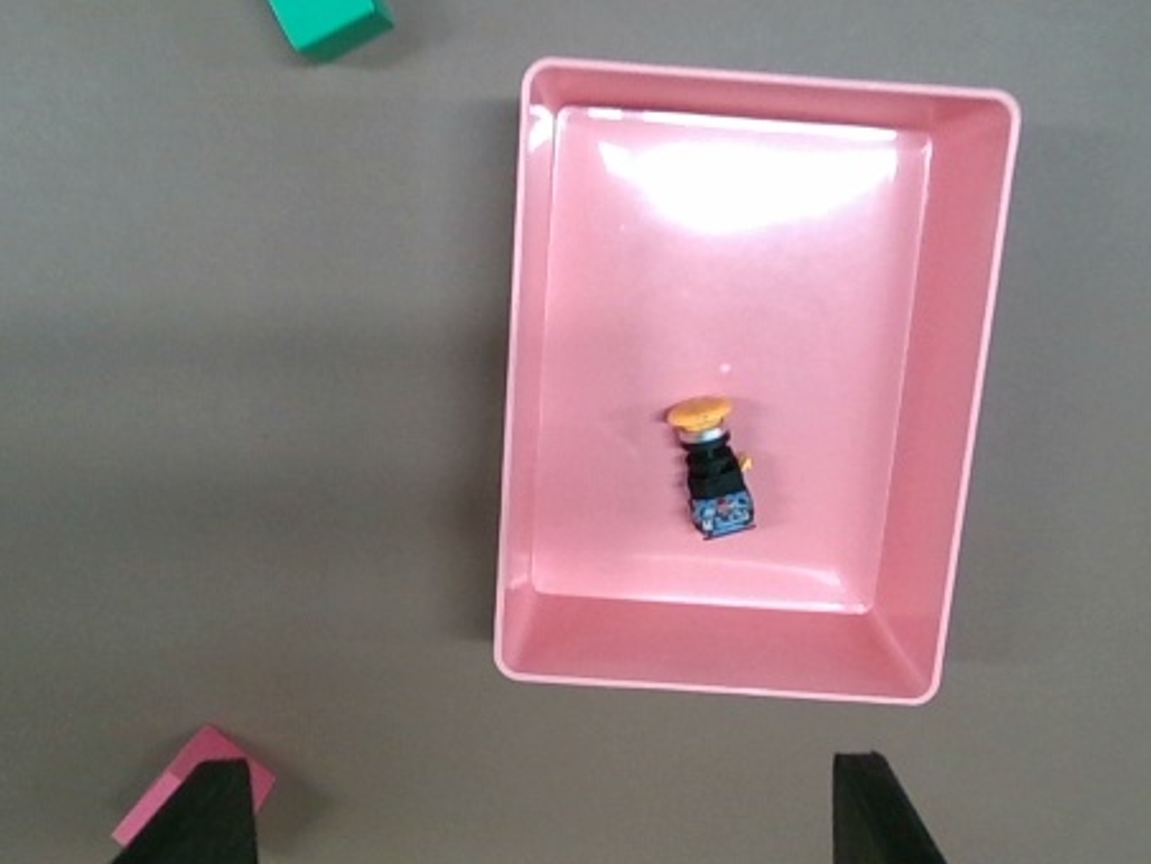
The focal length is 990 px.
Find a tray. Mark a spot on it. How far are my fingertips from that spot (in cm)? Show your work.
Where the fingertips would meet: pixel (545, 771), depth ~ 16.4 cm
Tray: pixel (968, 355), depth ~ 49.4 cm
Forward = object depth - fingertip depth = 49.4 - 16.4 = 33.0 cm
Right of the fingertips ~ 19.1 cm
Down from the fingertips ~ -8.8 cm
Total distance = sqrt(forward**2 + right**2 + down**2) = sqrt(33.0**2 + 19.1**2 + (-8.8)**2) = 39.1 cm
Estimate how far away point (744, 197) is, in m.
0.572
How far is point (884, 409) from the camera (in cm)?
59.2
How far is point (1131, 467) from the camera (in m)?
0.600
